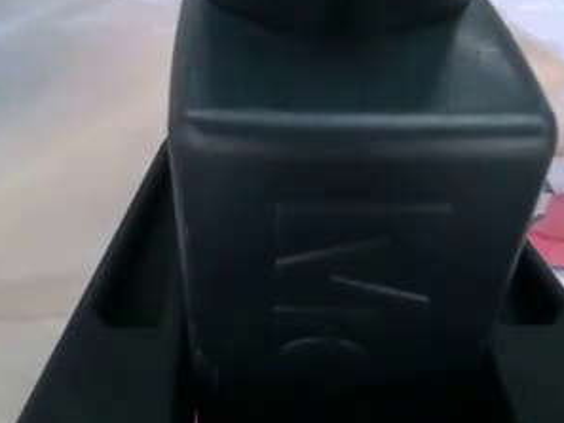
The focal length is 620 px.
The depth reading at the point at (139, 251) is 3.5 inches.
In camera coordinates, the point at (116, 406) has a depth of 2.7 inches.
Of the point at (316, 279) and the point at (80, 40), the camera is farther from the point at (80, 40).
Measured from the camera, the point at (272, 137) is 2.1 inches away.
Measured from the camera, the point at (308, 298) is 2.6 inches away.
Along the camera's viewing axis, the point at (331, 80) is 2.2 inches out.
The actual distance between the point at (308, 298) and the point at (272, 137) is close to 0.8 inches.
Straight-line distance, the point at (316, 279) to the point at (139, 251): 1.3 inches.
